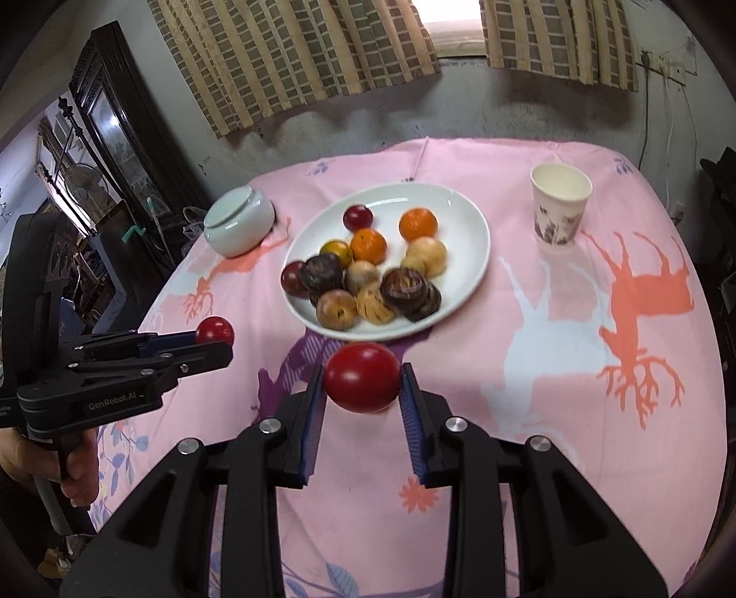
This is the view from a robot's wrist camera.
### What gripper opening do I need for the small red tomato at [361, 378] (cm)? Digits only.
3.2

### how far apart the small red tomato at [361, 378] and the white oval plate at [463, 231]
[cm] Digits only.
27.1

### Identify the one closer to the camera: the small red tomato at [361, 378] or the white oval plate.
small red tomato

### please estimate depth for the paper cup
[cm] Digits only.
24.5

